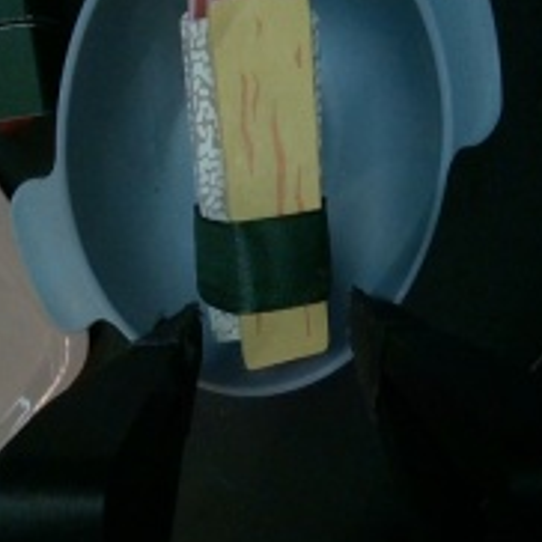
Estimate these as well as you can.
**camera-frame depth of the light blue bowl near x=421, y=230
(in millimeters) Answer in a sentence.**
Looking through the camera, the light blue bowl near x=421, y=230 is about 161 mm away.

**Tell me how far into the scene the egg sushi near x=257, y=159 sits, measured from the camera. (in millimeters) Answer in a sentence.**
Measured from the camera, the egg sushi near x=257, y=159 is 129 mm away.

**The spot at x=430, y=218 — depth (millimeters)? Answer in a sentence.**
In this image, the depth of the spot at x=430, y=218 is roughly 157 mm.

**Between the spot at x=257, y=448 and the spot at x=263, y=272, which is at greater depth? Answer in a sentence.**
Between the spot at x=257, y=448 and the spot at x=263, y=272, the more distant from the lens is the spot at x=257, y=448.

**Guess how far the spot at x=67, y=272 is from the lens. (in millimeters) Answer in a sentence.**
Relative to the camera, the spot at x=67, y=272 sits at a depth of 153 mm.

